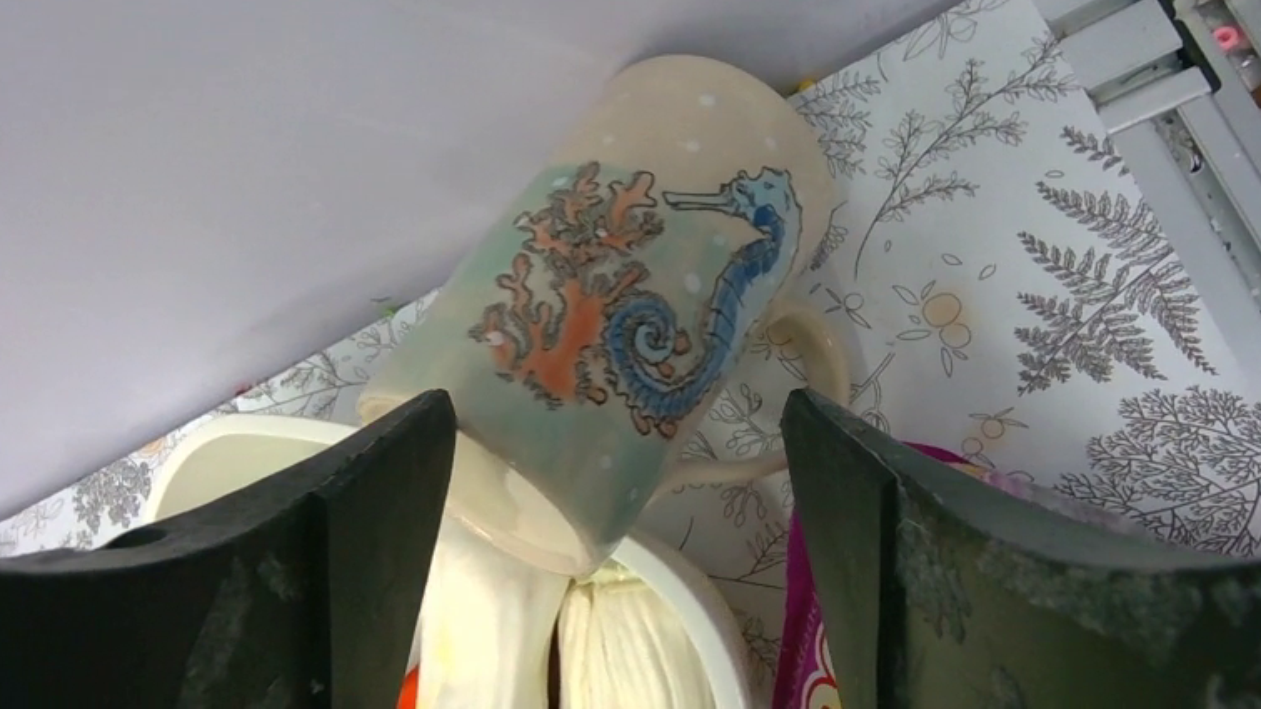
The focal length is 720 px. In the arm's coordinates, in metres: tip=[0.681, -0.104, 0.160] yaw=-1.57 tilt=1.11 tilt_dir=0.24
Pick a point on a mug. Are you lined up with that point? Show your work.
Mug: at (643, 309)
Going straight down, the gripper lands at: (669, 411)
Gap right in the picture ≈ -0.005 m
Gap up in the picture ≈ 0.024 m
Picture right, in the arm's axes = (cos(yaw), sin(yaw)) = (cos(-1.57), sin(-1.57)) = (0.001, -1.000)
Picture up, in the arm's axes = (-sin(yaw), cos(yaw)) = (1.000, 0.001)
Move = gap right × picture right + gap up × picture up = -0.005 × (0.001, -1.000) + 0.024 × (1.000, 0.001) = (0.024, 0.005) m
New position = tip + move = (0.681, -0.104) + (0.024, 0.005) = (0.705, -0.099) m
Length of the move = √(0.024² + 0.005²) = 0.025 m
Lined up (within 0.02 m)? 0.025 ≥ 0.02, so no
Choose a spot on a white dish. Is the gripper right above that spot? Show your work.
White dish: at (679, 596)
Going straight down, the gripper lands at: (669, 411)
Gap right in the picture ≈ -0.013 m
Gap up in the picture ≈ -0.050 m
Picture right, in the arm's axes = (cos(yaw), sin(yaw)) = (cos(-1.57), sin(-1.57)) = (0.001, -1.000)
Picture up, in the arm's axes = (-sin(yaw), cos(yaw)) = (1.000, 0.001)
Move = gap right × picture right + gap up × picture up = -0.013 × (0.001, -1.000) + (-0.050) × (1.000, 0.001) = (-0.050, 0.013) m
New position = tip + move = (0.681, -0.104) + (-0.050, 0.013) = (0.631, -0.091) m
Length of the move = √((-0.050)² + 0.013²) = 0.052 m
Lined up (within 0.02 m)? 0.052 ≥ 0.02, so no
